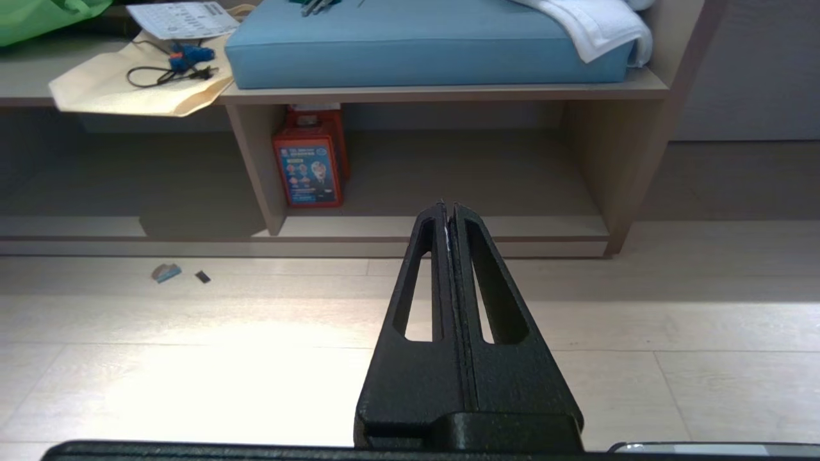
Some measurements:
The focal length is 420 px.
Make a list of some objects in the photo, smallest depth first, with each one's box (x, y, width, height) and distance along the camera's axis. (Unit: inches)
- blue cushion: [226, 0, 406, 89], 27.9 in
- beige paper envelope: [49, 35, 184, 82], 30.1 in
- blue device with black cable: [169, 43, 46, 31], 32.1 in
- red box: [273, 124, 70, 83], 38.7 in
- red box: [286, 109, 65, 71], 39.4 in

